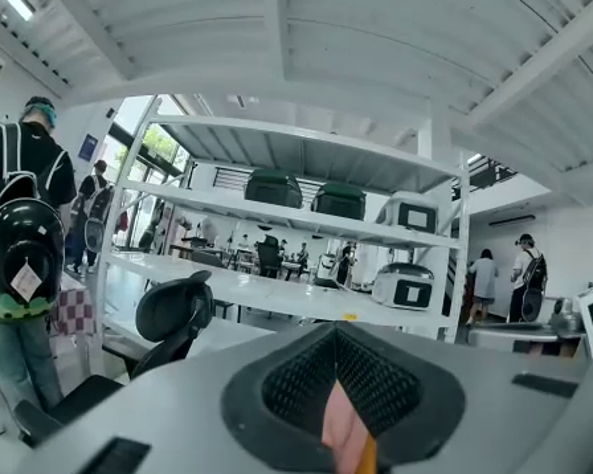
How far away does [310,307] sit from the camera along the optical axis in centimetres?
87.5

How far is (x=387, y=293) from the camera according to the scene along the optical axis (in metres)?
1.012

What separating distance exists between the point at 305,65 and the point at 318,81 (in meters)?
0.204

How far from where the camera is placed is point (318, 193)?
3.655 feet

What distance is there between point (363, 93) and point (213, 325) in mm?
2238

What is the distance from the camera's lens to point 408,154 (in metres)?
0.883

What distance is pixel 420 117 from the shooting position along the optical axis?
1.411m

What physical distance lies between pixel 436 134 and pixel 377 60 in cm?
81.9

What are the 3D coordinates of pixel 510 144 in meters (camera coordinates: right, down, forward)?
(2.337, -0.997, 1.304)

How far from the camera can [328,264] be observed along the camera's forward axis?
223.02 inches

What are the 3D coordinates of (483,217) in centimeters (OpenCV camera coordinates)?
(412.6, -35.3, 325.6)

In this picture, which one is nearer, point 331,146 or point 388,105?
point 331,146

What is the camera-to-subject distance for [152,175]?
16.702 feet

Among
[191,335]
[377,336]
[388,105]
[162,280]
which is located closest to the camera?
[377,336]

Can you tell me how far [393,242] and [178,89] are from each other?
99.57 inches

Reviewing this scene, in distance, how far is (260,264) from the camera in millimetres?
2931

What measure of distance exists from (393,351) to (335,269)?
5.351 metres

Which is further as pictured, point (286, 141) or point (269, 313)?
point (269, 313)

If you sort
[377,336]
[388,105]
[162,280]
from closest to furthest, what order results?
[377,336] → [162,280] → [388,105]

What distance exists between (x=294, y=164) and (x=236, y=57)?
1.328m

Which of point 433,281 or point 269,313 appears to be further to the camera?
point 269,313

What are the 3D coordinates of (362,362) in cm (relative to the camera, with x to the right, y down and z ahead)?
(3.0, 6.2, 8.7)

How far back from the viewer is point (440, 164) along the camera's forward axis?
2.861 ft
